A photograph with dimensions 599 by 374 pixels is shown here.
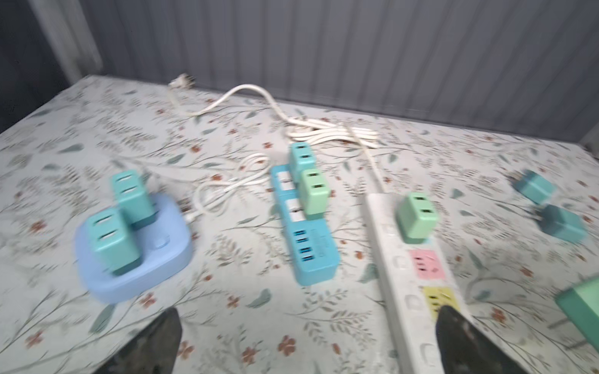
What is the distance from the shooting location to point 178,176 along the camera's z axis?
1.255ft

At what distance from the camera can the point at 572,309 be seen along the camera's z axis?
16.1 centimetres

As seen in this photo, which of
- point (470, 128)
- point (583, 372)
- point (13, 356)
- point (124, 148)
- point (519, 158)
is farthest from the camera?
point (470, 128)

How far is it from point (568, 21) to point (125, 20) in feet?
2.804

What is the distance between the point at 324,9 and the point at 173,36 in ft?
1.027

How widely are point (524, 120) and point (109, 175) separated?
852mm

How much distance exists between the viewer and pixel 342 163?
0.444 metres

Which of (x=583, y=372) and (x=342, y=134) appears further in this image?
(x=342, y=134)

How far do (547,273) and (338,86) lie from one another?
0.468 m

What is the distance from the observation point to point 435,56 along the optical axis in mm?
511

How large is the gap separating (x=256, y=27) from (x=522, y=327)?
1.963 ft

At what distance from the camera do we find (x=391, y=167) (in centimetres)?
45.0

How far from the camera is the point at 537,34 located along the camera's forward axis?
1.546 feet

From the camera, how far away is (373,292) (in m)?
0.297

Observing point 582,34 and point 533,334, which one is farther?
point 582,34

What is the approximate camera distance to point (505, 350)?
270 mm

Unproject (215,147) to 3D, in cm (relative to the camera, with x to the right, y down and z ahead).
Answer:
(-14.1, -6.4, 43.6)

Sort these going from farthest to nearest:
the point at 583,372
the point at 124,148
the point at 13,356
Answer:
the point at 124,148 > the point at 583,372 > the point at 13,356

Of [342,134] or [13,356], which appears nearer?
[13,356]

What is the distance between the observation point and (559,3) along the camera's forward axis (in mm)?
435

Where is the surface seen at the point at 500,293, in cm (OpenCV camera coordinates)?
(24.8, 12.1, 31.2)

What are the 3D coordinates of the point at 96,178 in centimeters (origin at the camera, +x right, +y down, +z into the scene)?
(-28.0, -1.2, 36.5)

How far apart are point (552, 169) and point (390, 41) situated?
1.338 ft
